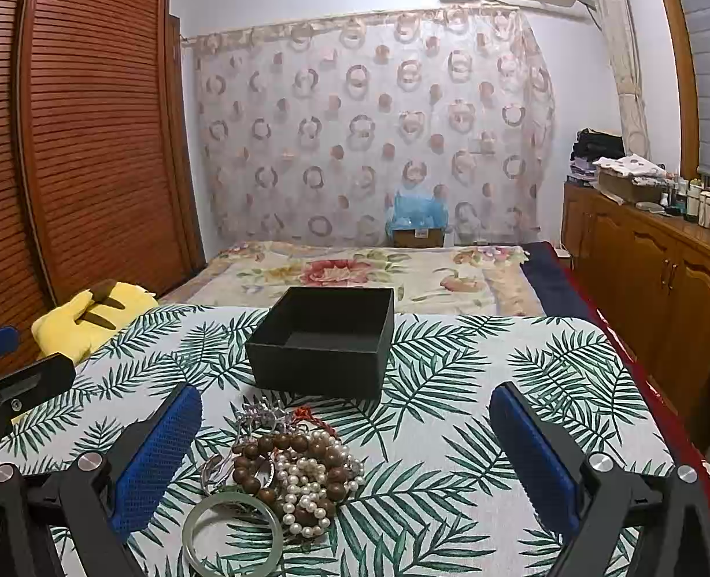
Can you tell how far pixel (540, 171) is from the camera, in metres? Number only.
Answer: 1.934
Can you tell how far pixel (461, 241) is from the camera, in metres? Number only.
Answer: 2.199
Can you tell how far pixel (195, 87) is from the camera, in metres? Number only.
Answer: 1.996
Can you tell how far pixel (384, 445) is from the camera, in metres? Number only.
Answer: 0.271
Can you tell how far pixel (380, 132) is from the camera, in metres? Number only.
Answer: 2.032
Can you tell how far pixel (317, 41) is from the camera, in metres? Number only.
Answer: 1.819
